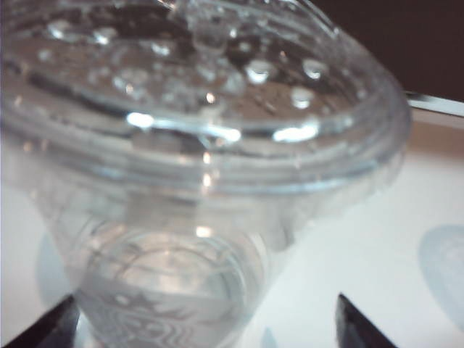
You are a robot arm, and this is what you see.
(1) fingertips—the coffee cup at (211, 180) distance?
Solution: It measures 13.5 cm.
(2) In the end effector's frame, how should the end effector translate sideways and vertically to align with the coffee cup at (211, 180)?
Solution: Go 1.0 cm left and 3.3 cm down.
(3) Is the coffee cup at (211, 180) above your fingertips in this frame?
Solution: Yes.
